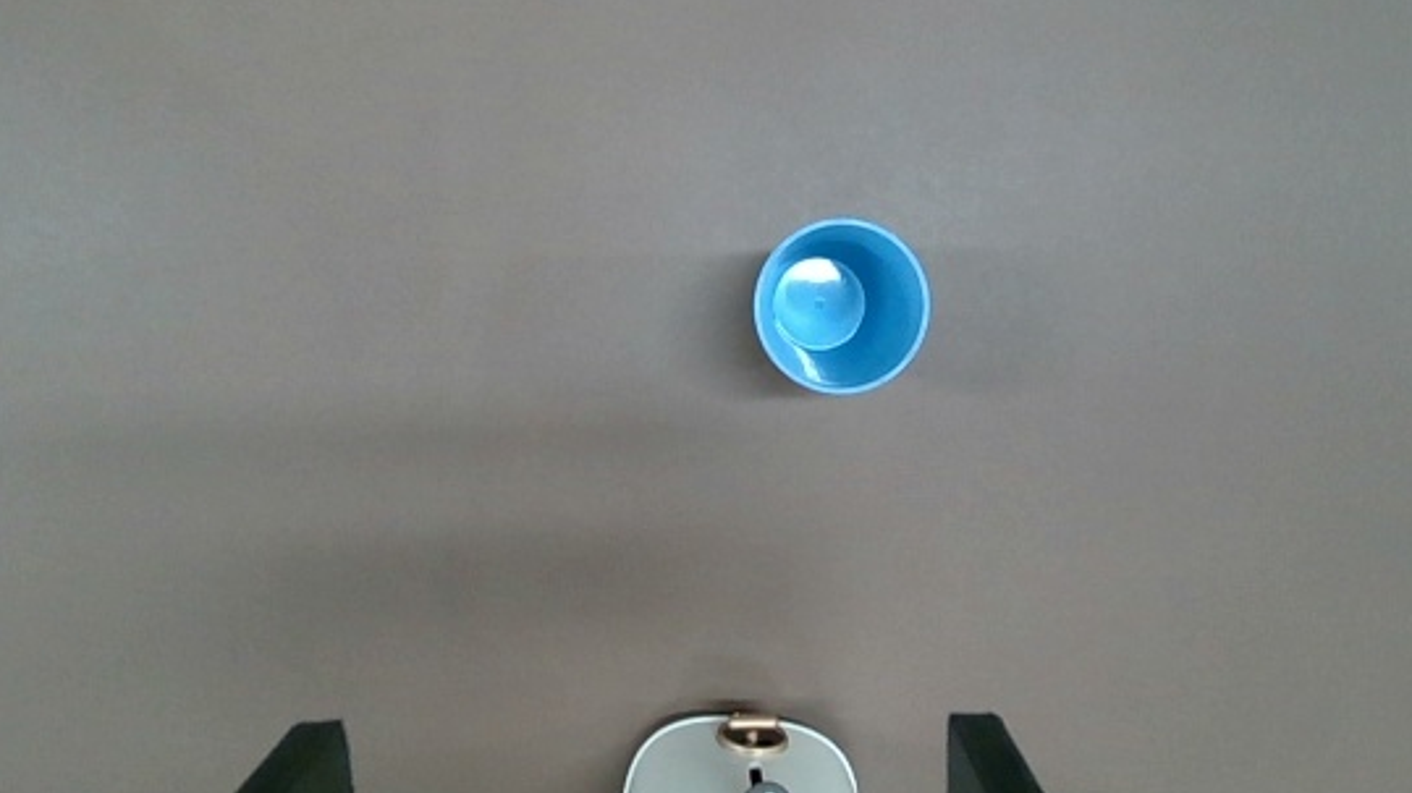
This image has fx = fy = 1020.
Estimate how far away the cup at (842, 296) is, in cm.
52.5
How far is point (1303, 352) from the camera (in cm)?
58.3
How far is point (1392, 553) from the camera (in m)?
0.593
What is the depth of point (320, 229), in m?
0.580
